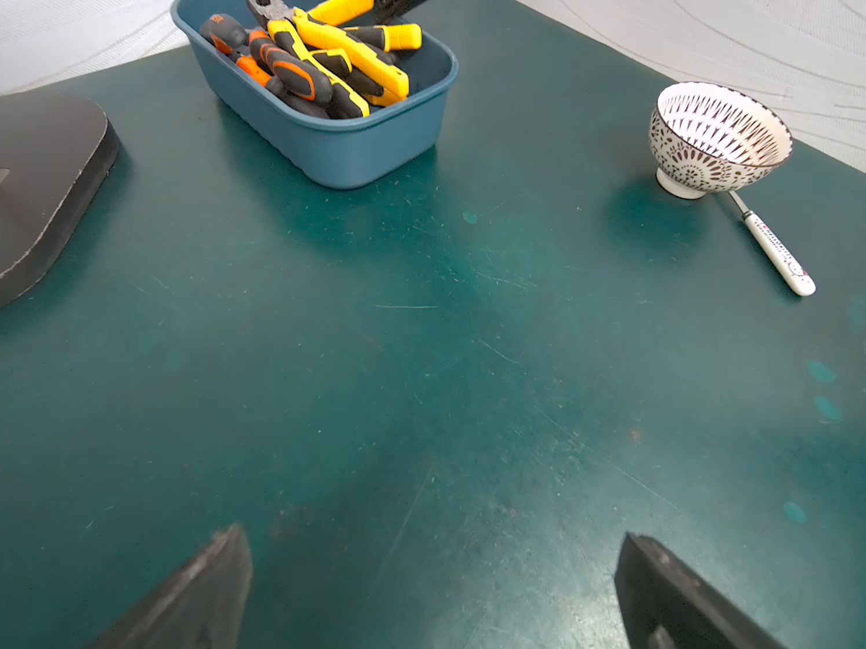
aim check on the blue plastic box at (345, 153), tolerance 5 cm
(Y/N)
Answer: N
Robot, how far forward along the gripper's pointing direction is the blue plastic box from your fingertips?
Answer: 25.8 cm
